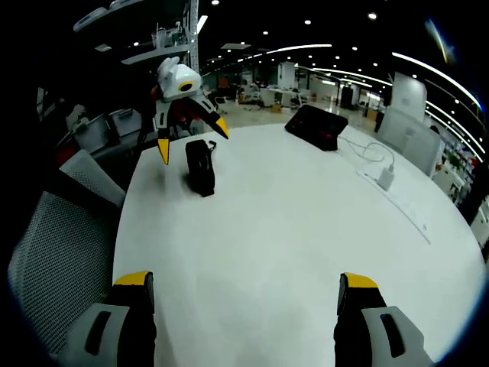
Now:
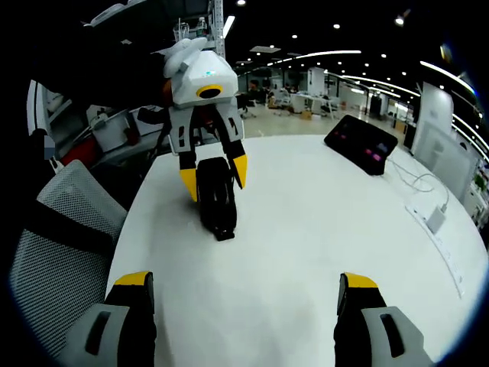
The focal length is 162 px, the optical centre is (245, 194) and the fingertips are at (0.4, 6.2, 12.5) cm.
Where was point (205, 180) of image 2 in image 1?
[191, 153]
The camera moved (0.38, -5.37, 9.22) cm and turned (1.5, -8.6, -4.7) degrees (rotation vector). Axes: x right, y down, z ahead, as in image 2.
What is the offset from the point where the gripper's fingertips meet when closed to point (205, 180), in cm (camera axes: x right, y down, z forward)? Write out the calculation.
In image 1: (191, 153)
Lens distortion: too large to triangulate
Depth by eye ≈ 21.1 cm
Right of the camera ≈ -5.3 cm
Down from the camera ≈ -2.0 cm
From the fingertips = (right, down, depth) - fingertips = (-5.3, -2.0, 21.1) - (0.4, 6.2, 12.5) = (-5.7, -8.2, 8.6) cm
Would the fingertips close on that exact spot? no
